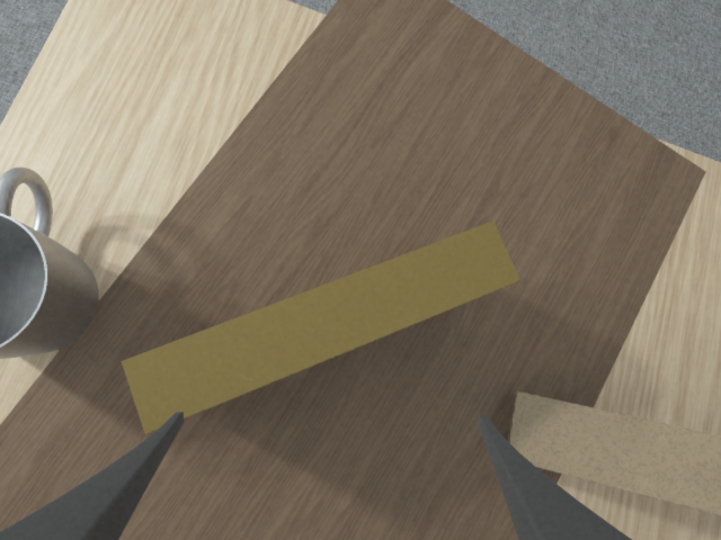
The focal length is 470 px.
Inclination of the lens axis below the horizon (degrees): 77 deg
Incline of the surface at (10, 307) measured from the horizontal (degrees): 0 deg
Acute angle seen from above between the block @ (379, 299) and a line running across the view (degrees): 22 deg
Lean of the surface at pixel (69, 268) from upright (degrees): 2 deg
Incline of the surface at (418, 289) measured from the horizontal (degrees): 0 deg
